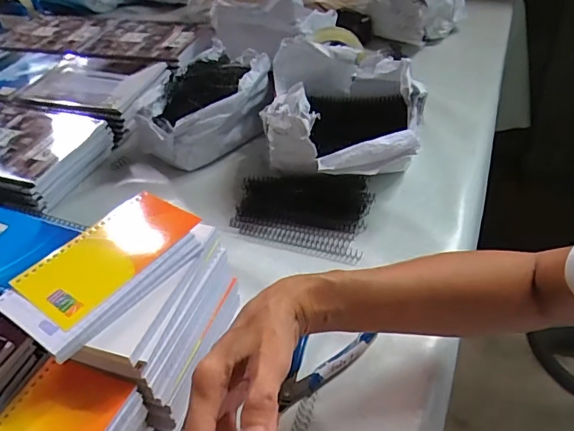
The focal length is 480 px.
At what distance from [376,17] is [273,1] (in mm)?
212

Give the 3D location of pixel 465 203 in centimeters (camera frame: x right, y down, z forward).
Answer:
(23.0, -1.6, 60.6)

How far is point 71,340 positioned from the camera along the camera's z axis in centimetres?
33.0

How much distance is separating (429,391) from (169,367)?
8.79 inches

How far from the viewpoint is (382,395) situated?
1.385 ft

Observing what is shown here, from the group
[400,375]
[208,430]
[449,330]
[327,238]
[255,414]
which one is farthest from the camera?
[327,238]

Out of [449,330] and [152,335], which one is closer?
[152,335]

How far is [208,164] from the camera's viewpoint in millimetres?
699

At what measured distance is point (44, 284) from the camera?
1.200ft

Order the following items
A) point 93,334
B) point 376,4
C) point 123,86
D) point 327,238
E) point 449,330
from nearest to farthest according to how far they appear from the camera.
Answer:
point 93,334 → point 449,330 → point 327,238 → point 123,86 → point 376,4

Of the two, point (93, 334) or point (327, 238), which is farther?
point (327, 238)

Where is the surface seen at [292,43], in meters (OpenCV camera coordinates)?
(0.009, -0.239, 0.667)

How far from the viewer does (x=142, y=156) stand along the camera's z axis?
729 mm

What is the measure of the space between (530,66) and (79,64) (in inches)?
42.40

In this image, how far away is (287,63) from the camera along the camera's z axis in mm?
686

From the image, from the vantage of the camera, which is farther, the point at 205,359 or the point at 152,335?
the point at 152,335

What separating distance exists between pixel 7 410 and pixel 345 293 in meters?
0.253

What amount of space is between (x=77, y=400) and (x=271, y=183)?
0.352 m

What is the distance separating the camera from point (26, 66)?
0.869 meters

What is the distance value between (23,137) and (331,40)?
46.1 cm

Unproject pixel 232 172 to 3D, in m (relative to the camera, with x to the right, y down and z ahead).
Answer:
(-0.078, -0.063, 0.700)

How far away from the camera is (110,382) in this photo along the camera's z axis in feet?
1.165

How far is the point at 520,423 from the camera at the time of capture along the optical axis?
1.198 metres
